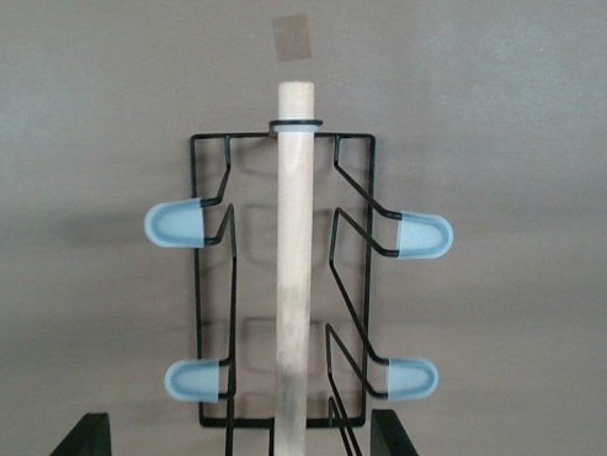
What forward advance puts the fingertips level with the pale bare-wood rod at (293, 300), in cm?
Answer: 3.1 cm
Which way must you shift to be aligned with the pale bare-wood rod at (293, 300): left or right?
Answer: right
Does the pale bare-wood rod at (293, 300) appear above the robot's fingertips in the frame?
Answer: yes
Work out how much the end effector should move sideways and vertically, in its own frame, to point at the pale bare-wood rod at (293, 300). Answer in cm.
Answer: right: 1.9 cm and up: 3.7 cm
